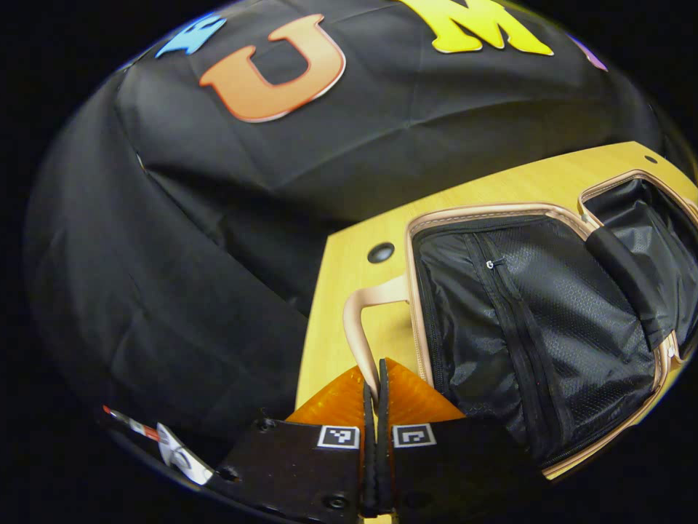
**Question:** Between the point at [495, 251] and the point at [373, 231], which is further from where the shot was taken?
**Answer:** The point at [373, 231]

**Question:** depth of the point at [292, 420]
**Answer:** ~7.2 cm

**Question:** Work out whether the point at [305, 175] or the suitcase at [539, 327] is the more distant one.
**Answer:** The point at [305, 175]

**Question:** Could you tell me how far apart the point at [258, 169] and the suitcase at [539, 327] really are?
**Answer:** ~53.0 cm

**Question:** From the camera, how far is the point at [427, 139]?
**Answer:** ~35.9 cm

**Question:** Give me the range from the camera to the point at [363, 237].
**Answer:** ~45.7 cm

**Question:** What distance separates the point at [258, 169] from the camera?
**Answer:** ~41.9 cm

